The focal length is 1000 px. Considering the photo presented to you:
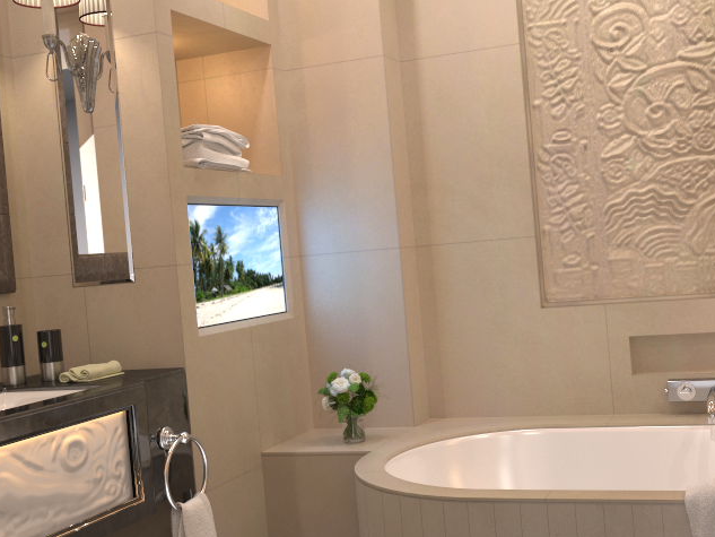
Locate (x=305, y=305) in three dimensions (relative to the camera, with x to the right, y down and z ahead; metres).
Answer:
(-0.18, 0.13, 3.48)

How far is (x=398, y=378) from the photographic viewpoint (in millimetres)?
3356

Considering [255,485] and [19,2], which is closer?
[19,2]

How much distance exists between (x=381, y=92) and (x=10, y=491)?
5.91 ft

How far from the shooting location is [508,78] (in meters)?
3.31

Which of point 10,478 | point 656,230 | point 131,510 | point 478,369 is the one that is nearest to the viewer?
point 10,478

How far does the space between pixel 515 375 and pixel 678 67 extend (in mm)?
1131

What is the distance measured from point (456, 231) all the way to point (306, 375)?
0.72m

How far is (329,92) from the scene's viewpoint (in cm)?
341

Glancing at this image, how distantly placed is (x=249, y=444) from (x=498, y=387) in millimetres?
875

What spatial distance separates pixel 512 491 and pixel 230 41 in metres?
1.76

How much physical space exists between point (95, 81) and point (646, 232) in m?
1.75

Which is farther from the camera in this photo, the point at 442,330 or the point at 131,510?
the point at 442,330

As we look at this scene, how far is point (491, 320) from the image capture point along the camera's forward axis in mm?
3375

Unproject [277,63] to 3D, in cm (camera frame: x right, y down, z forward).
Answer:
(-27, -70, 343)

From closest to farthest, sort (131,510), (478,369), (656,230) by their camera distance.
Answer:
(131,510)
(656,230)
(478,369)

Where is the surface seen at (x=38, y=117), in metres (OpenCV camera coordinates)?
(-0.92, -0.44, 2.94)

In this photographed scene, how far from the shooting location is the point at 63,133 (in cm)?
290

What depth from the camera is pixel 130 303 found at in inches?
112

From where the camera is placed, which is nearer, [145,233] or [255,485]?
[145,233]

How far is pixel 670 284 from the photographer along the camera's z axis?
316 cm

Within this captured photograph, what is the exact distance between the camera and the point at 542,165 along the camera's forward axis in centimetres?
331

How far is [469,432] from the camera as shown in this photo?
316cm
